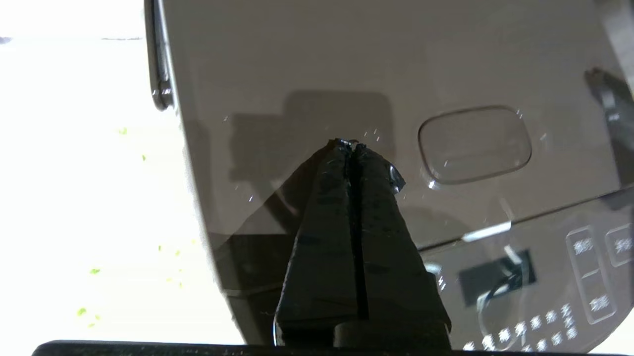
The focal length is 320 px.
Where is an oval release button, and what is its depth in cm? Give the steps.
Position in the image: (474, 145)
Edge pixels: (466, 108), (482, 179)
Apparent size = sqrt((482 - 466)**2 + (179 - 108)**2) = 73 px
Physical size ~ 3.9 cm
Depth = focal length * physical size / apparent size = 320 * 3.9 / 73 = 17.1 cm
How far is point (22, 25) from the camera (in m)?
0.33
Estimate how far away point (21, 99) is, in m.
0.32
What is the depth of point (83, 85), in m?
0.33
